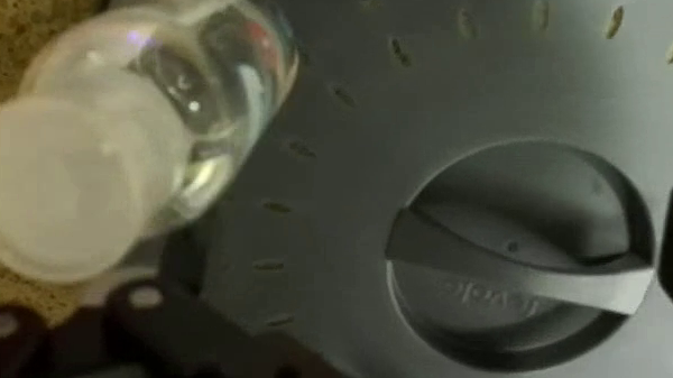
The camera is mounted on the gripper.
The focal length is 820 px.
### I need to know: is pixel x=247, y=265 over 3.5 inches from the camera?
Yep.

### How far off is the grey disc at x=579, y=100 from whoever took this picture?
7.7 inches, roughly.

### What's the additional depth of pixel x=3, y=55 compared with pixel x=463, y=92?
3.0 inches farther.

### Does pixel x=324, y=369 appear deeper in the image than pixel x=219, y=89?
Nope.

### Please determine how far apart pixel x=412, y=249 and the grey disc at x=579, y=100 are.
About 2.1 inches.

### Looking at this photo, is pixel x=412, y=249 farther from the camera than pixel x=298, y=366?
Yep.

